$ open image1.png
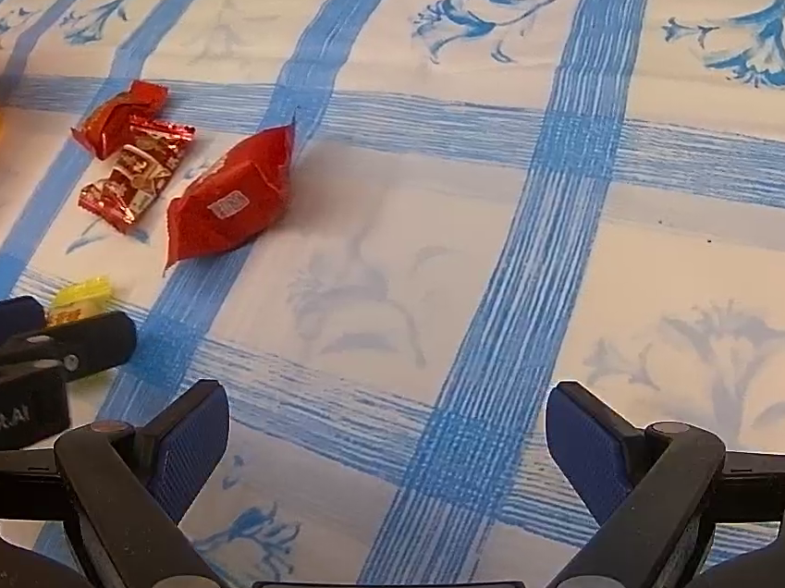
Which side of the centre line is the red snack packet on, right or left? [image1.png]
left
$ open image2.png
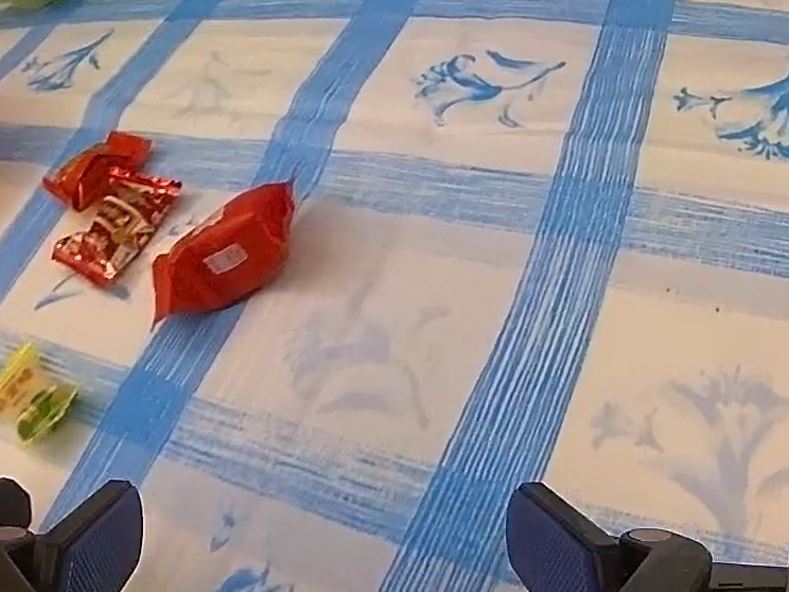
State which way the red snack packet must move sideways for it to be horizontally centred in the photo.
right
